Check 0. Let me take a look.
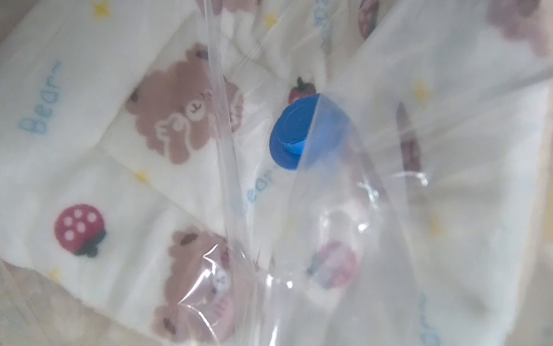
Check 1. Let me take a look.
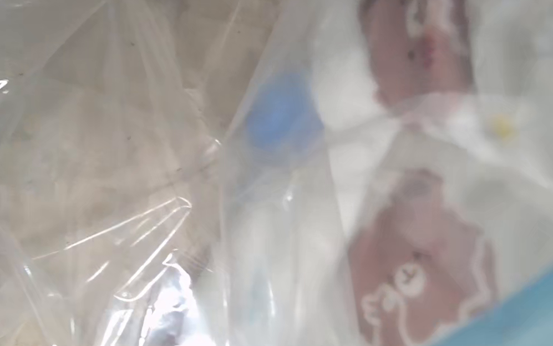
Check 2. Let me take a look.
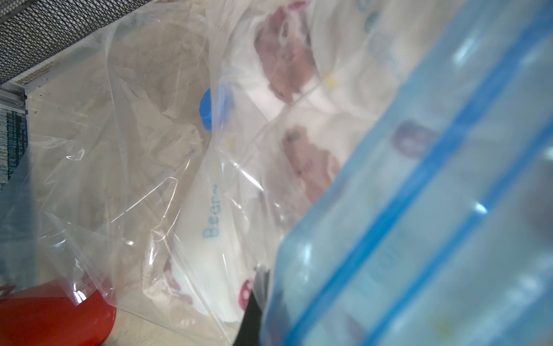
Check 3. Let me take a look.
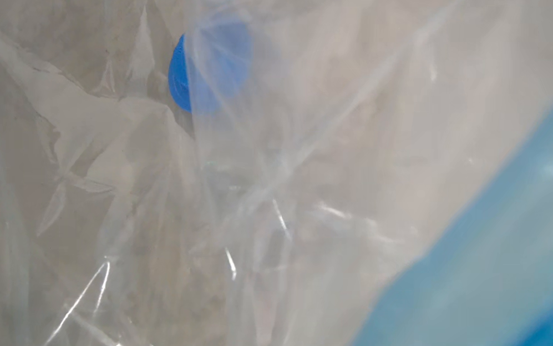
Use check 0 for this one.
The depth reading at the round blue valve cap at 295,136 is 0.265 m.
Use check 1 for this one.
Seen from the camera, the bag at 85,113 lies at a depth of 0.283 m.
